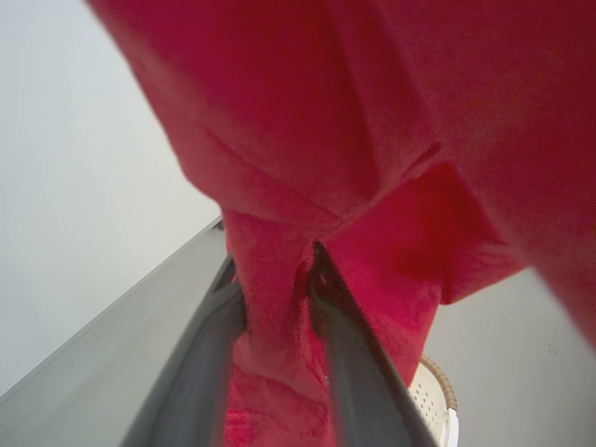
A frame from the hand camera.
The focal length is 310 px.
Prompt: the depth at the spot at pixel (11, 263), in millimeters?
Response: 462 mm.

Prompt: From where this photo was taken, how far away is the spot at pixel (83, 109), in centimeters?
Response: 50.9 cm.

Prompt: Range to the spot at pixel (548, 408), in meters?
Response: 0.483 m.

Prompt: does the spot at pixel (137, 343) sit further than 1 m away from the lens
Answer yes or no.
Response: No.

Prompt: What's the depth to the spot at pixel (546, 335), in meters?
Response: 0.581 m.

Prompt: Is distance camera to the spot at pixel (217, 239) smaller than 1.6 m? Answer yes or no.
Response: Yes.

